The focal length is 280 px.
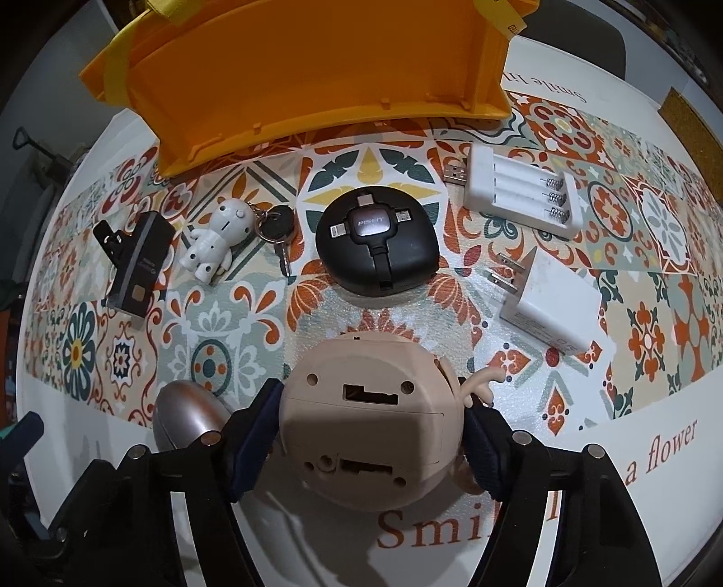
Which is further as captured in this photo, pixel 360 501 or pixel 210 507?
pixel 360 501

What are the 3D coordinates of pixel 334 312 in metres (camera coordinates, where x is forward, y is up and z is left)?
(0.137, -0.001, 0.016)

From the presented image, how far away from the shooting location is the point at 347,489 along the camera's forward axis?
8.6 centimetres

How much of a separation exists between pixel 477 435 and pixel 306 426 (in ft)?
0.195

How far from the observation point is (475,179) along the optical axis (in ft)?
0.439

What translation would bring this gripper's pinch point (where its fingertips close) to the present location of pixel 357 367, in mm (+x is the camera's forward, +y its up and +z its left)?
(-38, 18, 4)

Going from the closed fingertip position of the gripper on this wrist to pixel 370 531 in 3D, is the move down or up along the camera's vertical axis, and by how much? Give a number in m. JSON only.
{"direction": "down", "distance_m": 0.072}

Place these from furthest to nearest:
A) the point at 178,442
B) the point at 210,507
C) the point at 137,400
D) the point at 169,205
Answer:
the point at 169,205 → the point at 137,400 → the point at 178,442 → the point at 210,507

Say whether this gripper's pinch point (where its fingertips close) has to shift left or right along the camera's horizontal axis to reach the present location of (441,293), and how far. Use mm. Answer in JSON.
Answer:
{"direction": "right", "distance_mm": 36}

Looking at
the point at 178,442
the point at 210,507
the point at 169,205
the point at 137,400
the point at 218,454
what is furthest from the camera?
the point at 169,205

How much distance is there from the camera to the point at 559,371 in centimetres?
11.8

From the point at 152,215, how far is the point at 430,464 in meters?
0.208

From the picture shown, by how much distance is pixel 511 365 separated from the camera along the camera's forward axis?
12.1 centimetres

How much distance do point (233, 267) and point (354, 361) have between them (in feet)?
0.338

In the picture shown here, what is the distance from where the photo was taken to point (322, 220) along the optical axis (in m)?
0.125

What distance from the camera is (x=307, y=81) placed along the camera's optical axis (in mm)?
132

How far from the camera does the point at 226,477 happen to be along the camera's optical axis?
0.063 m

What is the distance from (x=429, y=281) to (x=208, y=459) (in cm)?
12.1

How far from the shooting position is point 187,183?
0.180 m

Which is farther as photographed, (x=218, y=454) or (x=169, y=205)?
(x=169, y=205)

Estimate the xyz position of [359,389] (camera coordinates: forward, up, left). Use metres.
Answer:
(0.092, -0.027, 0.002)

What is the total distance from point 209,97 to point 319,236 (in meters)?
0.137

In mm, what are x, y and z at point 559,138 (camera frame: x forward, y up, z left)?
(162, 149, -168)

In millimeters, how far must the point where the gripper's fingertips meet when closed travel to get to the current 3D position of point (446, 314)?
52

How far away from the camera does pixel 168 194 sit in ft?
0.588

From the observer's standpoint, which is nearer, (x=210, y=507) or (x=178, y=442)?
(x=210, y=507)

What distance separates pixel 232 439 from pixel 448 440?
0.070 metres
